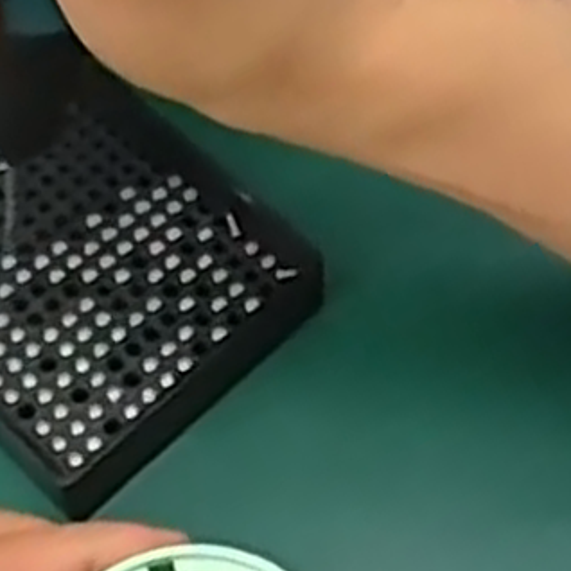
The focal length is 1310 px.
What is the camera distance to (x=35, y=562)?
0.257 m

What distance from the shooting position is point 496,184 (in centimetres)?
27.4

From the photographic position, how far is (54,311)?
34.0 cm

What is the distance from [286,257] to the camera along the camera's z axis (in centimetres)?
34.4

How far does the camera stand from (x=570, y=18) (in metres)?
0.251

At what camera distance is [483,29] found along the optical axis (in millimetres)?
251

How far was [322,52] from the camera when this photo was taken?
0.243m

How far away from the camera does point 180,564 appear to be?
0.868 ft

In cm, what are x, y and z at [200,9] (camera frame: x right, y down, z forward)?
(-1.5, -4.7, 22.5)

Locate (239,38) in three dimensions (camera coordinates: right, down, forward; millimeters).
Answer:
(-8, -44, 232)

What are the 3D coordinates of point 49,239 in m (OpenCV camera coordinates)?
(-0.063, -0.012, 0.351)

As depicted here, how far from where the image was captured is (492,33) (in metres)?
0.251

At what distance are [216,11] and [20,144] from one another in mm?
90
